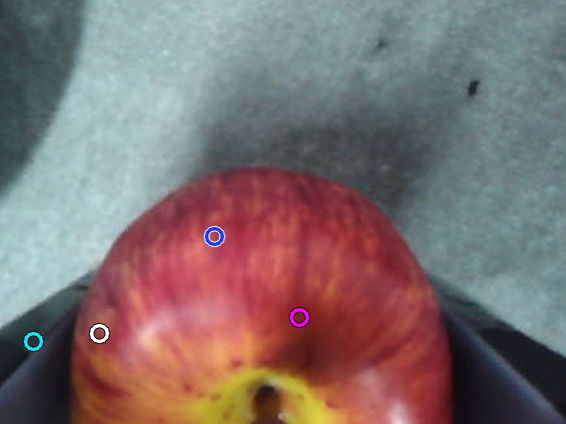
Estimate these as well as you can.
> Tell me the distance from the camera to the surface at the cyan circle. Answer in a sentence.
From the viewpoint of this photo, the surface at the cyan circle is 3.8 inches away.
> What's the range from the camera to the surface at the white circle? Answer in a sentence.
The z-distance from the camera to the surface at the white circle is 3.5 inches.
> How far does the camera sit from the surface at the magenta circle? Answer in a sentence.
The camera sees the surface at the magenta circle at a depth of 3.4 inches.
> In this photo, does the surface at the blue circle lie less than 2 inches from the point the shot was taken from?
nope
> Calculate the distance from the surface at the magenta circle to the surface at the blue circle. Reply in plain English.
Straight-line distance, the surface at the magenta circle to the surface at the blue circle: 0.7 inches.
